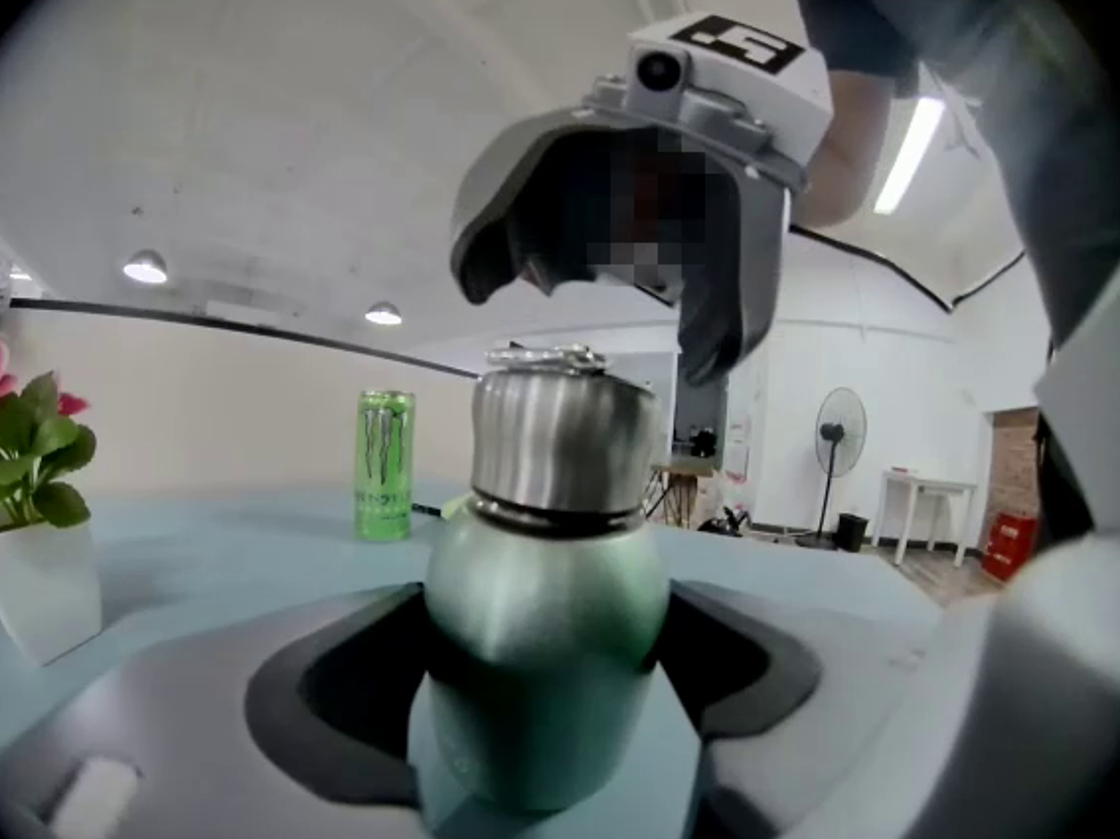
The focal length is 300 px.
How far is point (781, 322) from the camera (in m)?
2.51
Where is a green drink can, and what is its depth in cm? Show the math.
Location: (386, 460)
Endpoints: (356, 465), (412, 466)
Span in pixels = sqrt((412 - 356)^2 + (466 - 465)^2) = 56 px
Physical span: about 5.1 cm
Distance from the camera = focal length * physical span / span in pixels = 300 * 5.1 / 56 = 27.3 cm
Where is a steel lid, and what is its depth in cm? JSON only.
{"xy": [561, 443], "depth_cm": 7.5}
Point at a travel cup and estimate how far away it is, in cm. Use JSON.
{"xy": [542, 620], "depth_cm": 7.1}
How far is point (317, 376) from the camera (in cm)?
44.8
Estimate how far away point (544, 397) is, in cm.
7.5
